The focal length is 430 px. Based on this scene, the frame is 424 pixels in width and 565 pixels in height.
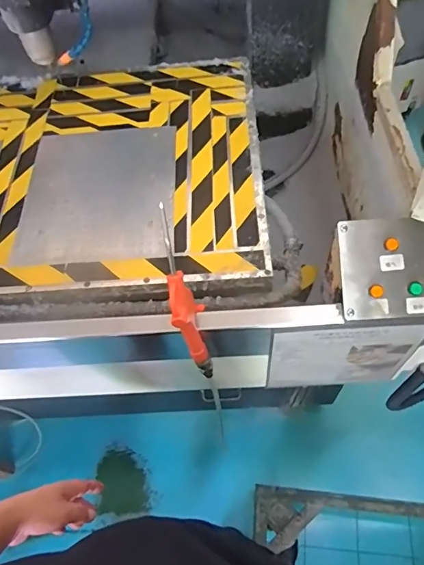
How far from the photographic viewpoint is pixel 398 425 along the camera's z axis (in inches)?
51.45

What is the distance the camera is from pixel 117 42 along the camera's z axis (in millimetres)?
1233

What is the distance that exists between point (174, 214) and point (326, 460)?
39.71 inches

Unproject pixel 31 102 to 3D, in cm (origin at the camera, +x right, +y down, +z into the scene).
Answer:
(-40.2, -40.2, 96.7)

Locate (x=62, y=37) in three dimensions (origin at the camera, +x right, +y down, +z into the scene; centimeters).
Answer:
(-29.6, -48.5, 85.8)

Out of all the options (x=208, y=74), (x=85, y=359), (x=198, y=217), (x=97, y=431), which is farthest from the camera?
(x=97, y=431)

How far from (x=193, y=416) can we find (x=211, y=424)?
0.07 metres

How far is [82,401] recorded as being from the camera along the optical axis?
1.36 meters

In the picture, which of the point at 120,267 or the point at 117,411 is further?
the point at 117,411

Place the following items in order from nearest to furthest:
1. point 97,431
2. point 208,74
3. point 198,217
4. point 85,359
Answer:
point 85,359 < point 198,217 < point 208,74 < point 97,431

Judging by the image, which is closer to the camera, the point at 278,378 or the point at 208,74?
the point at 278,378

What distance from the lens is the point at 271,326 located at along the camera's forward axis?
582 millimetres

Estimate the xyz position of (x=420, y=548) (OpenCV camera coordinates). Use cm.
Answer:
(53.5, 68.2, 111.2)

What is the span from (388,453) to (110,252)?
1074 mm

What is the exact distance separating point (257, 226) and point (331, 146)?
496 millimetres

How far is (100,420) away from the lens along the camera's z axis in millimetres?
1372

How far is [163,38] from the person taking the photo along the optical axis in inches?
53.60

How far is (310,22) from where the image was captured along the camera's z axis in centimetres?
102.3

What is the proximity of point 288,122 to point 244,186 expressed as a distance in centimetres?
45.4

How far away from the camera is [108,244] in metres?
0.75

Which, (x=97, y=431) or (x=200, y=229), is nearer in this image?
(x=200, y=229)

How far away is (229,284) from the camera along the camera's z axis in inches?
27.57

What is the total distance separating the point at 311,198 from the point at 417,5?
3.302 feet
